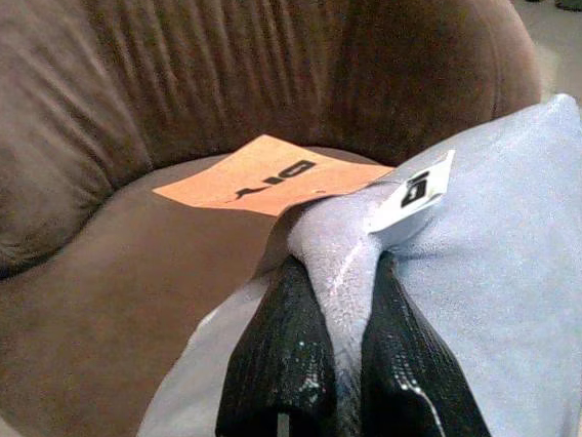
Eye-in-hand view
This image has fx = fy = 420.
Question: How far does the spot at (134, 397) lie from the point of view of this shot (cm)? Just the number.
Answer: 43.5

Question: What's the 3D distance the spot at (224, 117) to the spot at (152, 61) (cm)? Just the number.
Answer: 14.2

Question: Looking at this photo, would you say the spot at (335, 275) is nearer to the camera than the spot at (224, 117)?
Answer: yes

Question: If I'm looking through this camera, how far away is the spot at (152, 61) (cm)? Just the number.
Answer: 64.6

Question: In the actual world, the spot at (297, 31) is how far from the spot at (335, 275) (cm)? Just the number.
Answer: 68.3

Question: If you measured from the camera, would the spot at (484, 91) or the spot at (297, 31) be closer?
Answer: spot at (484, 91)

